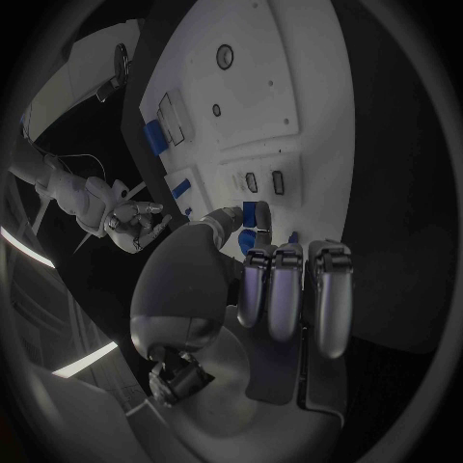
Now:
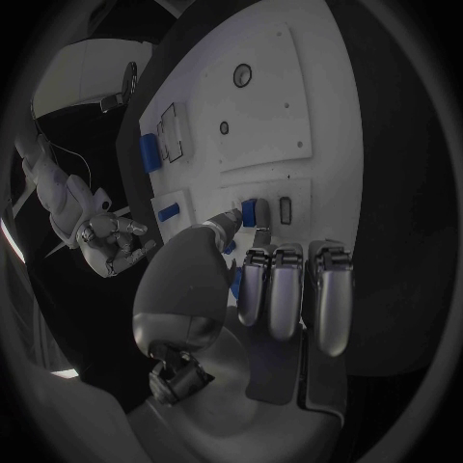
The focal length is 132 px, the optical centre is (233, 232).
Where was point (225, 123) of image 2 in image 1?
[216, 106]
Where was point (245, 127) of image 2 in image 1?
[234, 109]
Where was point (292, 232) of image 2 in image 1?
[286, 202]
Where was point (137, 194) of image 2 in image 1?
[150, 172]
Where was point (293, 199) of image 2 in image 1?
[285, 172]
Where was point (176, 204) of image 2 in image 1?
[186, 180]
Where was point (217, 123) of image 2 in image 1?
[210, 106]
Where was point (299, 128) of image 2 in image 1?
[284, 105]
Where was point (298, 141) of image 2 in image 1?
[284, 118]
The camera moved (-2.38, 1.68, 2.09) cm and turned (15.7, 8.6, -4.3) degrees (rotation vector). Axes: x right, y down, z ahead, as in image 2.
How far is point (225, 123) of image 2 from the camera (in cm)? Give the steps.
Same point in image 1: (216, 106)
Lens distortion: too large to triangulate
Depth by eye ≈ 13.0 cm
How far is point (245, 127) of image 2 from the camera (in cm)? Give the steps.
Same point in image 1: (234, 109)
Lens distortion: too large to triangulate
Depth by eye ≈ 12.0 cm
